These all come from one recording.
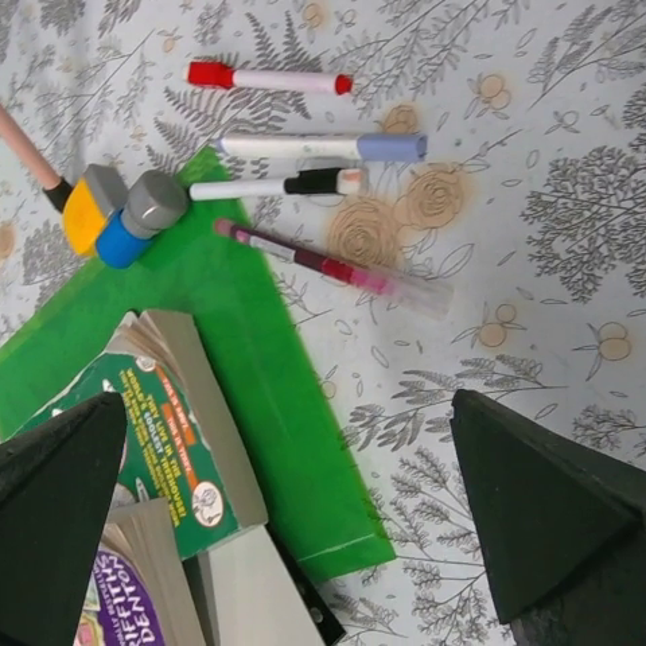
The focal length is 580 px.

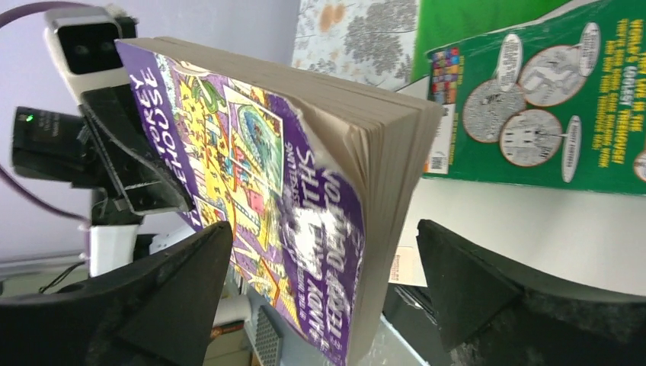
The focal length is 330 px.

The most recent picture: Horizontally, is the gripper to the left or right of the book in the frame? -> Left
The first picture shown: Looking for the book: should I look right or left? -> Left
